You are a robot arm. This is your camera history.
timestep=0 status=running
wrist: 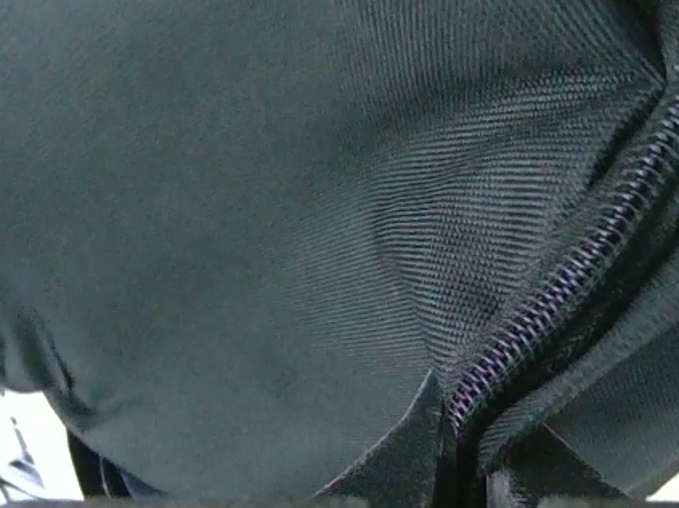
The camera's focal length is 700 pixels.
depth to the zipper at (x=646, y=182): 9.5 cm.
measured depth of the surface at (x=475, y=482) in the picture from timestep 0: 9.3 cm.
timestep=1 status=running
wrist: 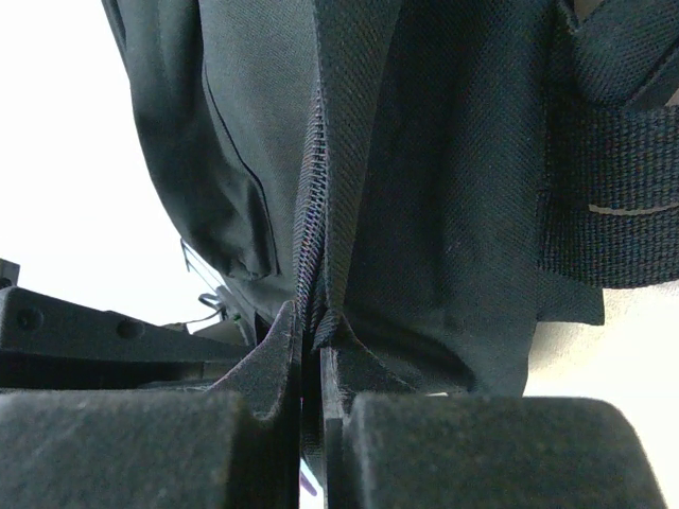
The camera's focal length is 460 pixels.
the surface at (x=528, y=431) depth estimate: 3.3 cm.
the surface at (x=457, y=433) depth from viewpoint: 3.3 cm.
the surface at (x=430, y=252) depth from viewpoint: 15.3 cm.
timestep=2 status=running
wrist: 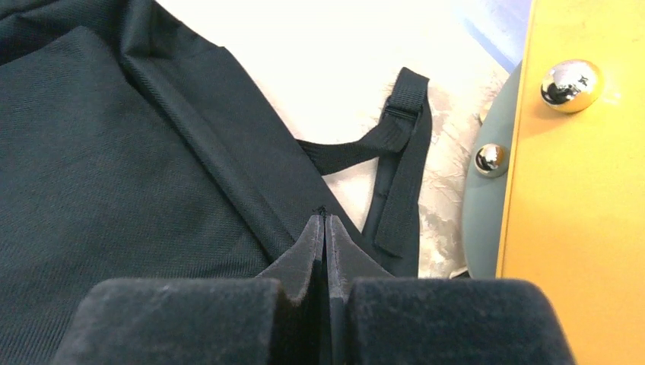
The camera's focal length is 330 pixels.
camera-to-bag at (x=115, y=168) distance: 13.9 cm.
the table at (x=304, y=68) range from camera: 27.0 cm.
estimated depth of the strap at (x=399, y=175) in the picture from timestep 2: 25.3 cm.
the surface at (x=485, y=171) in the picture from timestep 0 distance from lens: 13.9 cm.
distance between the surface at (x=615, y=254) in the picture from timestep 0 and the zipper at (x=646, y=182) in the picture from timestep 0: 1.1 cm.
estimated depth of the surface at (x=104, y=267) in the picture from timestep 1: 71.9 cm.
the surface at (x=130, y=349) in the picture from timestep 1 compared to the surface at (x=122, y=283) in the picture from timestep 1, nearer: The surface at (x=130, y=349) in the picture from timestep 1.
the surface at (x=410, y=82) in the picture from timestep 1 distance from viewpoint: 12.6 cm.
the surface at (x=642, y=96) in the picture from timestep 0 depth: 11.5 cm.
